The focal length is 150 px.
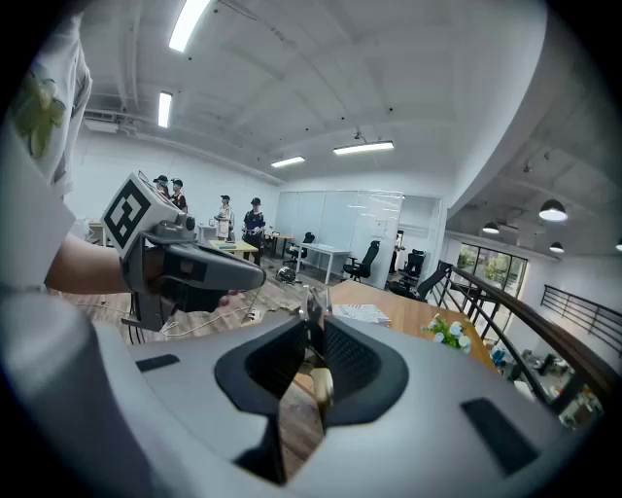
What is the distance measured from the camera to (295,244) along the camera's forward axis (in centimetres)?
463.3

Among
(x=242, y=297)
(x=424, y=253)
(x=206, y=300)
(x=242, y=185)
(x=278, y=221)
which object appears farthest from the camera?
(x=278, y=221)

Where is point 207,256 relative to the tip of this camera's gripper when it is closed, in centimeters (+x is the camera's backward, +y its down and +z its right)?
(-1.9, -4.2, -10.1)

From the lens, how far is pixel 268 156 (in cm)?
463.9

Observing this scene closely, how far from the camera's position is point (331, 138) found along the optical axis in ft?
10.507

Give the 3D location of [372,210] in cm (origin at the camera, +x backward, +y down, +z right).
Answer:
(-343.1, -86.7, 140.9)

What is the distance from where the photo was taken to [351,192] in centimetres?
374.0

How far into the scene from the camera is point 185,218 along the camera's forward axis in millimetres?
144

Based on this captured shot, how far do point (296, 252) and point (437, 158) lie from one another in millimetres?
4117

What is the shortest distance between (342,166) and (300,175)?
5.289 feet

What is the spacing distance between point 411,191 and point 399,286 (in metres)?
2.215

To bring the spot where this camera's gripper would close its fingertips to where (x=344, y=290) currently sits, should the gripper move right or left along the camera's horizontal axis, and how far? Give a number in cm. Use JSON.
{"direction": "right", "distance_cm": 21.3}

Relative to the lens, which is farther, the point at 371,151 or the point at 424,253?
the point at 424,253

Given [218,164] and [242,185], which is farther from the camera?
[242,185]

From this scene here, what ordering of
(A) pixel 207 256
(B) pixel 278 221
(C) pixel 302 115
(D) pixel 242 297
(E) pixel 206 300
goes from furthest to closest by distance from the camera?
(B) pixel 278 221
(C) pixel 302 115
(D) pixel 242 297
(E) pixel 206 300
(A) pixel 207 256

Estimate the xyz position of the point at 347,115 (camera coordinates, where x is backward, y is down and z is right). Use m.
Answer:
(-2.391, -2.696, 0.653)

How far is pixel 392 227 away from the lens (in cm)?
318.9

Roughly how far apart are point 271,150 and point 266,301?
15.189ft

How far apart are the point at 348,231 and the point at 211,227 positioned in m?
3.914

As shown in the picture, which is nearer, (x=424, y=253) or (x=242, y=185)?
(x=424, y=253)

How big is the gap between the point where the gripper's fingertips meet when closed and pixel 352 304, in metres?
0.705

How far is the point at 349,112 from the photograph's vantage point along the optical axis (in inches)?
90.47

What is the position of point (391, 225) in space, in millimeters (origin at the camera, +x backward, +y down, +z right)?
(-3202, -480, 1775)

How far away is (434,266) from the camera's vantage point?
103.55 inches

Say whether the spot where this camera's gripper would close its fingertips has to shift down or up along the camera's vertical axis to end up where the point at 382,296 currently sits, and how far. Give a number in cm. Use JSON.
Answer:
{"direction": "down", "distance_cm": 31.7}

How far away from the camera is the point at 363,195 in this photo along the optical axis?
354.9 centimetres

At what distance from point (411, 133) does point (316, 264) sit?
3.886 meters
